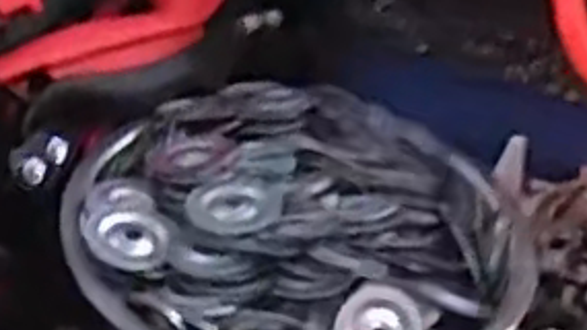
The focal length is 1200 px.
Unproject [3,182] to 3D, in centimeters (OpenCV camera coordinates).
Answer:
(-12.2, 0.7, 49.7)

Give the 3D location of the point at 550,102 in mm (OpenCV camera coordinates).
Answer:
(136, -33, 656)

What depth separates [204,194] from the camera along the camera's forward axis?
1.509 feet

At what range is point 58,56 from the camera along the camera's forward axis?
0.51 metres

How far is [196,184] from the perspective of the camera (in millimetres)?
467

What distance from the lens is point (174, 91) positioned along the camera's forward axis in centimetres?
54.5

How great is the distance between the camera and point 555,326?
1.523ft

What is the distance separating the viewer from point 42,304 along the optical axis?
50.3 centimetres

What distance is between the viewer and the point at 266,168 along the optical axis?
0.48m

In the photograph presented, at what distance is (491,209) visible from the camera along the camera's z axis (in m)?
0.50

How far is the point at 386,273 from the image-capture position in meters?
0.45

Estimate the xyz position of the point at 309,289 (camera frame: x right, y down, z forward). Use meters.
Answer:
(0.006, 0.046, 0.438)
